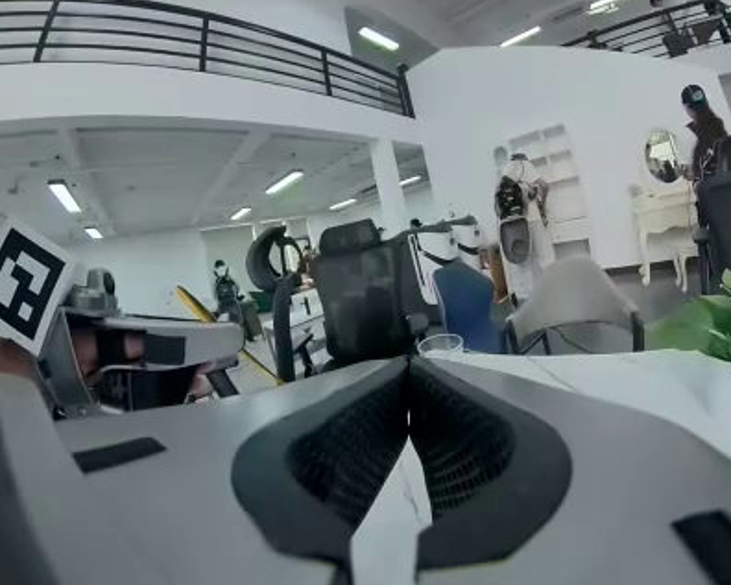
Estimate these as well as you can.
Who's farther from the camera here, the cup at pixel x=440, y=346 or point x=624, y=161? point x=624, y=161
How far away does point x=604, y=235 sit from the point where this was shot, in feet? about 7.4 feet
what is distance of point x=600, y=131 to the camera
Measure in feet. about 6.3 feet
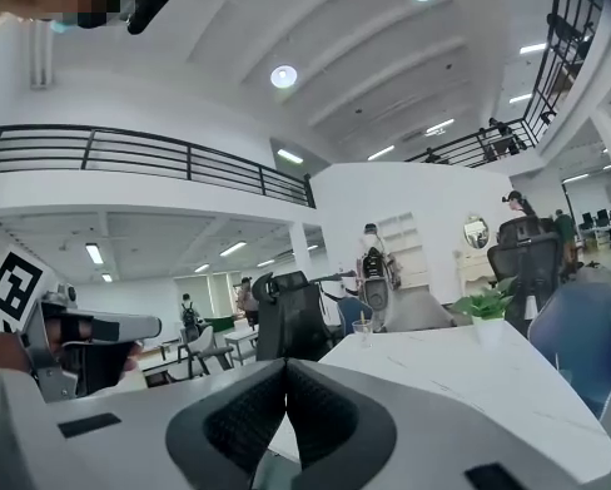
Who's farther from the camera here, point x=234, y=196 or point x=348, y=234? point x=348, y=234
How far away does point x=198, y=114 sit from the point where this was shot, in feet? about 10.0 feet
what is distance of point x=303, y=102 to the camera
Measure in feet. about 16.3 feet
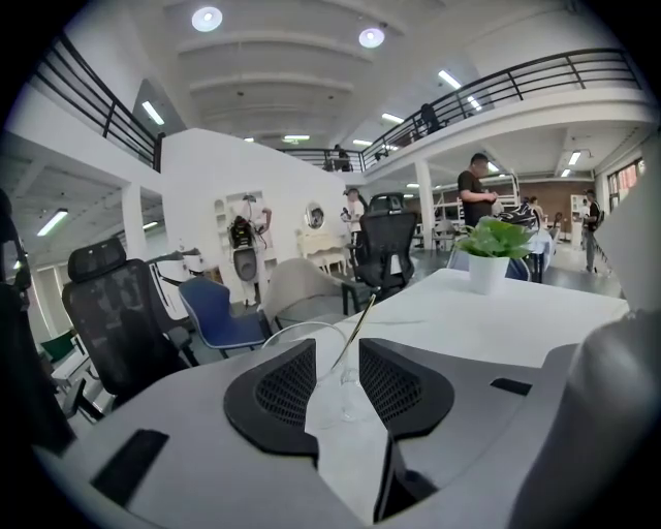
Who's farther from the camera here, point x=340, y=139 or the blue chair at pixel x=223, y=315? point x=340, y=139
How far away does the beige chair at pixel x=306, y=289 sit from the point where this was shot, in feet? about 3.1 feet
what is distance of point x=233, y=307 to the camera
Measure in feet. about 7.2 feet
